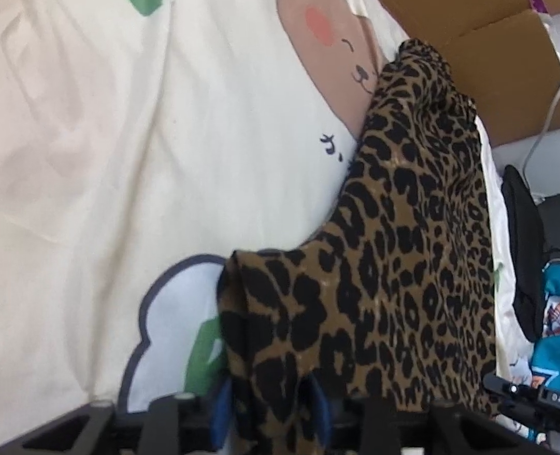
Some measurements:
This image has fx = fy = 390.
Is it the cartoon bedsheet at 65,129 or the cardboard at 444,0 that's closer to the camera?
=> cartoon bedsheet
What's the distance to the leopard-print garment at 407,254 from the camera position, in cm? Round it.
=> 25
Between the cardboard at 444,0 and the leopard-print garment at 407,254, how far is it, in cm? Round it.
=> 49
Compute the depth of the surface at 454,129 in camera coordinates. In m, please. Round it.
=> 0.37
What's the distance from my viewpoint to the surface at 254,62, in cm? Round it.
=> 21
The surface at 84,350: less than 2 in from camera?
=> no
